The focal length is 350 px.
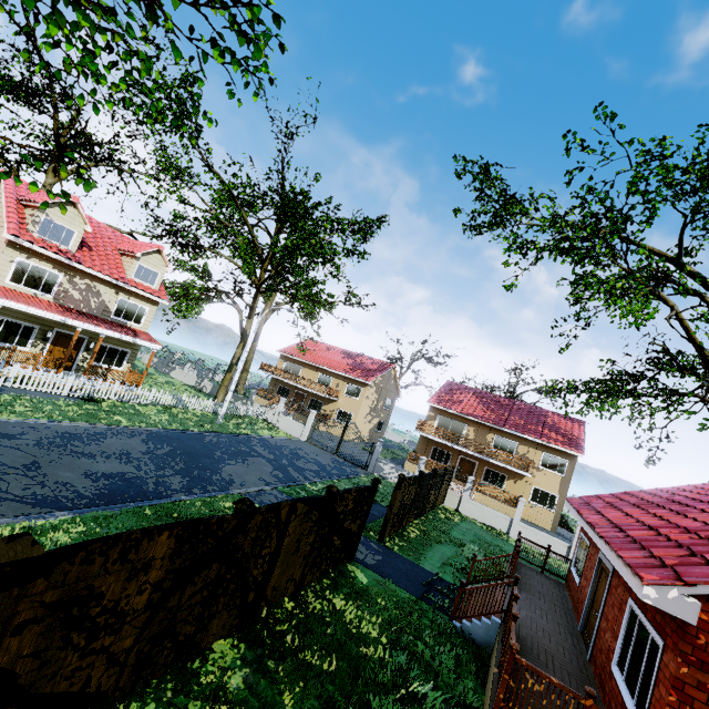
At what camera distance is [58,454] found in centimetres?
1135

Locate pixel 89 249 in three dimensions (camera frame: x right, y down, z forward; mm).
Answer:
(-15343, -6054, 20500)

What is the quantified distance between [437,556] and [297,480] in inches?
295

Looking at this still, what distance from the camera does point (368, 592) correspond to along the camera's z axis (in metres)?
9.51

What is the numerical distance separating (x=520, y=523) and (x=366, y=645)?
17708 mm

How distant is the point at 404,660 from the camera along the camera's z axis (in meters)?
7.26

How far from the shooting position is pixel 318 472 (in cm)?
2077

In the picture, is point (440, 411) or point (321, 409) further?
point (321, 409)

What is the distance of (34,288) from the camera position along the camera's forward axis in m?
18.2

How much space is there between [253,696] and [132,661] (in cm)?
193

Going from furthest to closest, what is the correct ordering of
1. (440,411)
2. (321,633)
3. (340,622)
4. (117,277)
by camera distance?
1. (440,411)
2. (117,277)
3. (340,622)
4. (321,633)

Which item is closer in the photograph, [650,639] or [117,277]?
[650,639]

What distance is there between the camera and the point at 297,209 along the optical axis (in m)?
27.0

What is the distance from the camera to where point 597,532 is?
815 cm

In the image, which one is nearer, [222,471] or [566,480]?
[222,471]

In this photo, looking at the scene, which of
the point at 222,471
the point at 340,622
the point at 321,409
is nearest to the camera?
the point at 340,622

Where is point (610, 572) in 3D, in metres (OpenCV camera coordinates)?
(6.30, 5.35, 8.71)

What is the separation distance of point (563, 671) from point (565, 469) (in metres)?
25.7

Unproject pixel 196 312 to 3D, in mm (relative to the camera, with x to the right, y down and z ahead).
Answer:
(-11808, -3107, 26516)

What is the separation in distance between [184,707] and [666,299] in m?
25.7

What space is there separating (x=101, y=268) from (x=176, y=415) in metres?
9.49

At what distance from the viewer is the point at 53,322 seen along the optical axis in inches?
758

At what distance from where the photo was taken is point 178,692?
16.8 feet
